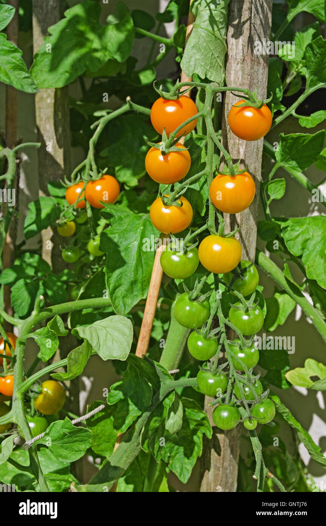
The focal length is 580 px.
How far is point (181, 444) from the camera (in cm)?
43.3
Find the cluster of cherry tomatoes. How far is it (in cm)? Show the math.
Pixel: (211, 250)
Endpoints: (187, 98), (234, 426)
Size in pixels = √((234 − 187)² + (426 − 98)²) = 331 px
Real size ≈ 19.6 cm
Depth = focal length × real size / size in pixels = 580 × 19.6 / 331 = 34.3 cm
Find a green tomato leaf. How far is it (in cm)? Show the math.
Pixel: (127, 256)
Endpoints: (127, 211), (127, 312)
Size in pixels = 312 − 211 = 101 px
Real size ≈ 6.8 cm
Depth = focal length × real size / size in pixels = 580 × 6.8 / 101 = 39.0 cm
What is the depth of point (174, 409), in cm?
41.5
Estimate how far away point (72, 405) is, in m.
0.526
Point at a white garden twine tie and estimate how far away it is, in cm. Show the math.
Pixel: (73, 422)
Endpoints: (22, 446), (105, 406)
Size in pixels = √((105 − 22)² + (446 − 406)²) = 92 px
Real size ≈ 6.3 cm
Depth = focal length × real size / size in pixels = 580 × 6.3 / 92 = 39.7 cm
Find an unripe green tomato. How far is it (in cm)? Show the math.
Pixel: (244, 283)
Endpoints: (228, 284), (257, 272)
Size in pixels = √((257 − 228)² + (284 − 272)²) = 31 px
Real size ≈ 2.0 cm
Depth = focal length × real size / size in pixels = 580 × 2.0 / 31 = 37.4 cm
